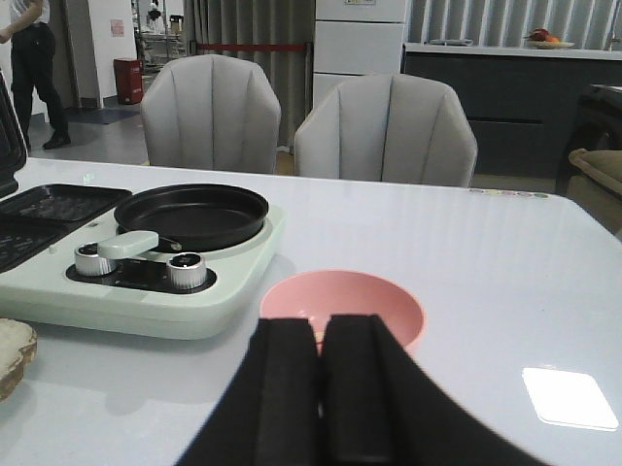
farther object (the spot at (488, 413) | the spot at (466, 321)): spot at (466, 321)
the spot at (208, 111) camera depth (millimetres): 1793
straight-line distance the spot at (325, 298) to the spot at (31, 353) (millimetres): 234
the spot at (462, 202) depth value (millimetres): 819
greater camera distance (the spot at (31, 353), the spot at (253, 227)): spot at (253, 227)
